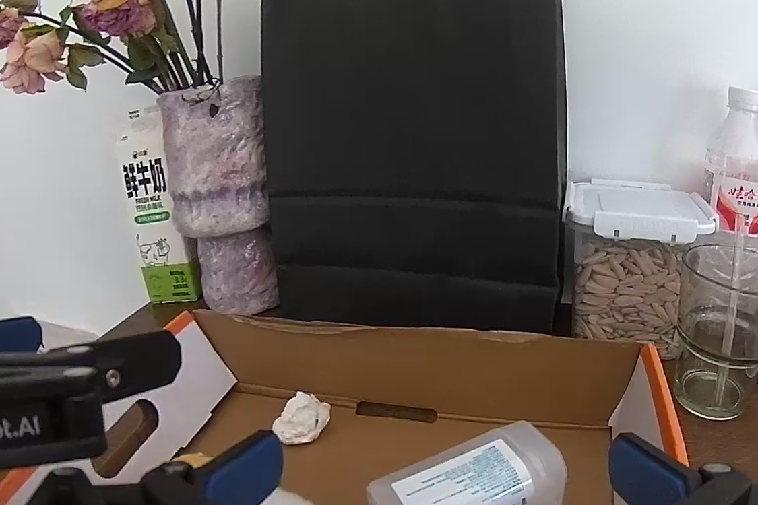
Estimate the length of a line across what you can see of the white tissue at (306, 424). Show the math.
Actual span ≈ 2.9 cm
Endpoints: (283, 409), (320, 433)
Span in the image = √((320 − 283)² + (433 − 409)²) = 44 px
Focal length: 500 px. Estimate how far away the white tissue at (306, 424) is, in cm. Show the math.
Distance = focal length × actual span / span in the image = 500 × 2.9 / 44 = 33.0 cm
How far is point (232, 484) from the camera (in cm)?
9.7
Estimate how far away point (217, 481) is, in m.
0.09
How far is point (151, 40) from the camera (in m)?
0.35
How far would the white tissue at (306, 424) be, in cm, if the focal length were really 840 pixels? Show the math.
Distance = focal length × actual span / span in the image = 840 × 2.9 / 44 = 55.4 cm
